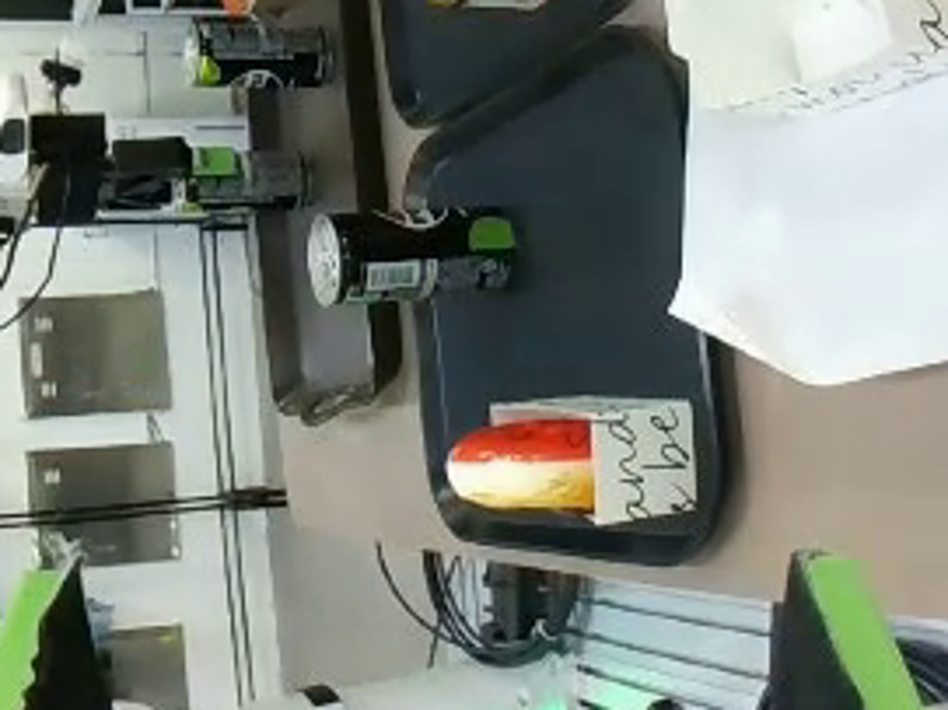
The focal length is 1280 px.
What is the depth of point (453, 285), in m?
0.698
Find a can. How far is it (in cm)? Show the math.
Pixel: (365, 257)
Edge pixels: (411, 215), (414, 299)
Apparent span = sqrt((414 - 411)**2 + (299 - 215)**2) = 84 px
Actual span ~ 4.4 cm
Depth = focal length * actual span / apparent span = 1280 * 4.4 / 84 = 67.0 cm
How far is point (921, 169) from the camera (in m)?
0.388
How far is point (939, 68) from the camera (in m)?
0.376
